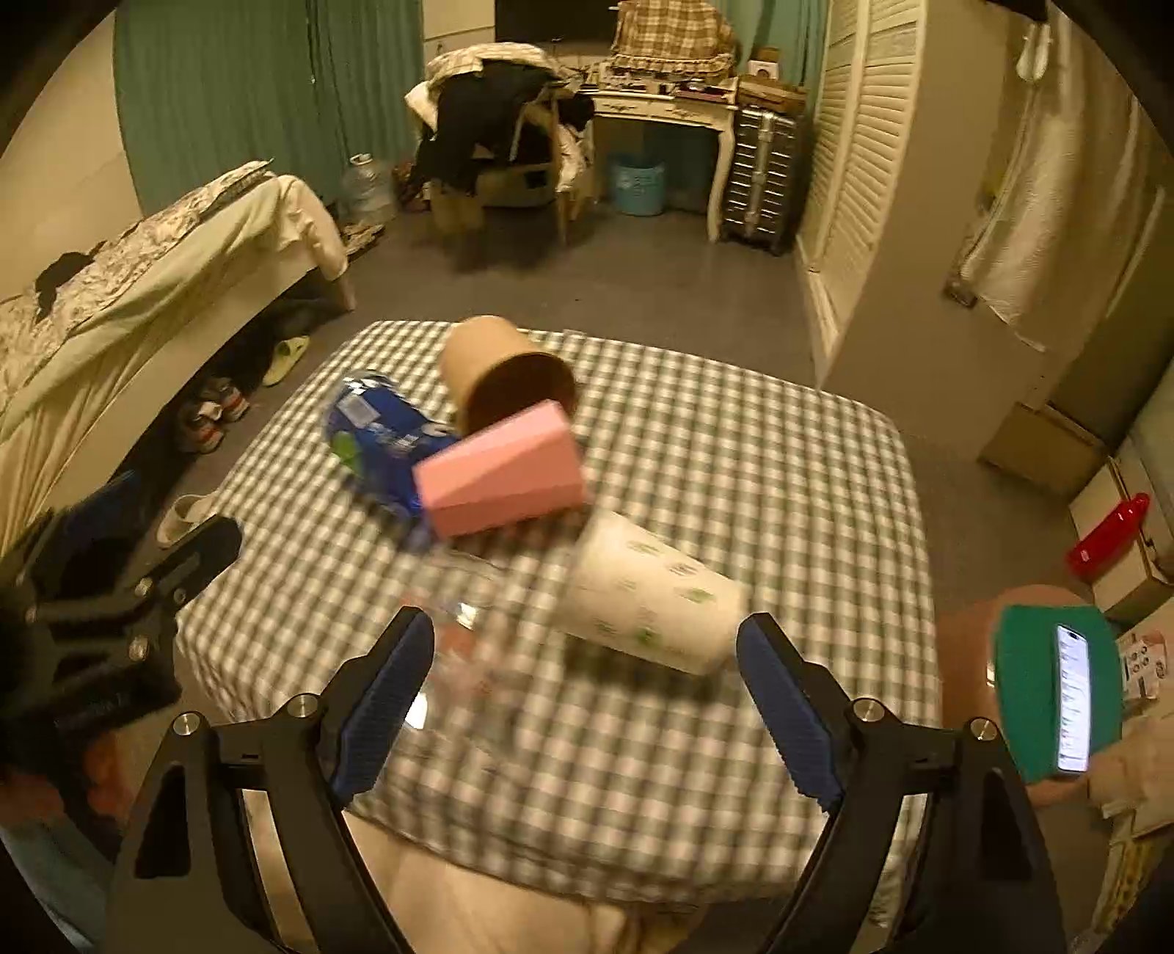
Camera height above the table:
0.243 m
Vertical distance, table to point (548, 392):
0.042 m
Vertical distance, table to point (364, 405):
0.063 m
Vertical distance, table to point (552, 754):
0.000 m
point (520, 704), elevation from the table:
0.000 m
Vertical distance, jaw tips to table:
0.119 m
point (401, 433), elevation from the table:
0.061 m
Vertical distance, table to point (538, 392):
0.043 m
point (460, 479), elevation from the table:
0.048 m
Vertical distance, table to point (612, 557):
0.064 m
